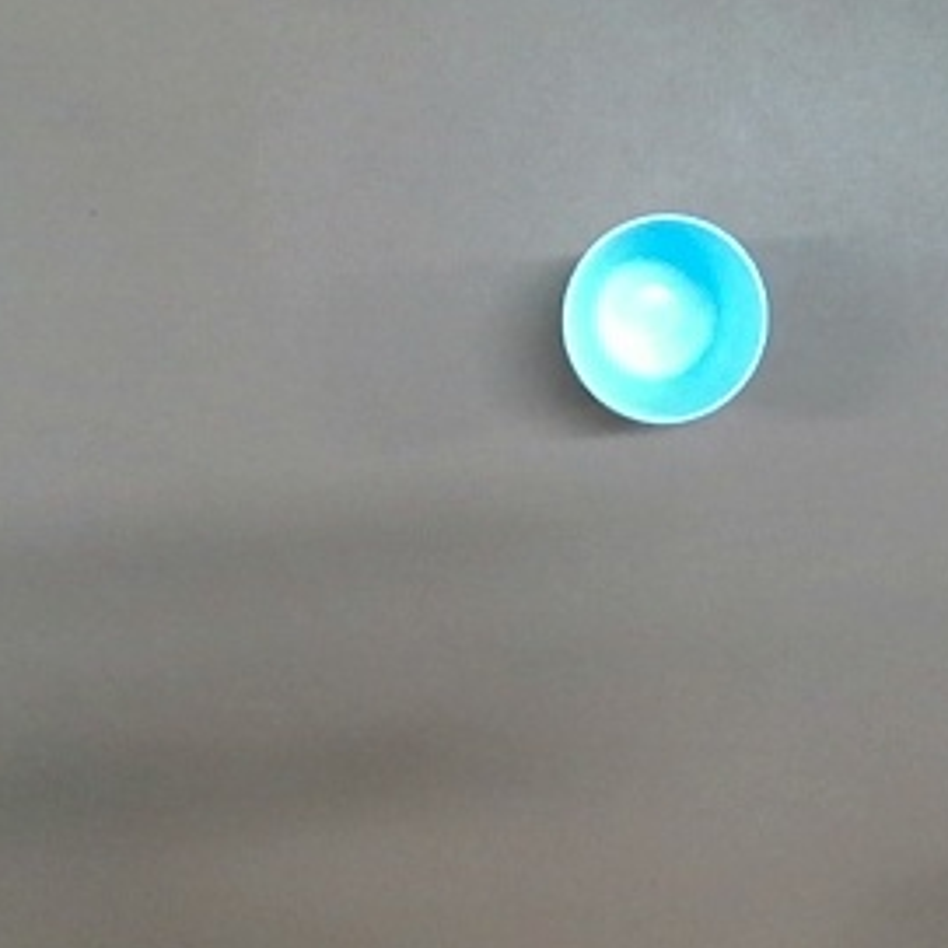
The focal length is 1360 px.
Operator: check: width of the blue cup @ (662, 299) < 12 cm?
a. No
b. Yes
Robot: b.
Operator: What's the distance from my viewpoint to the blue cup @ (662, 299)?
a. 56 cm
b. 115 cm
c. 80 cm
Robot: a.
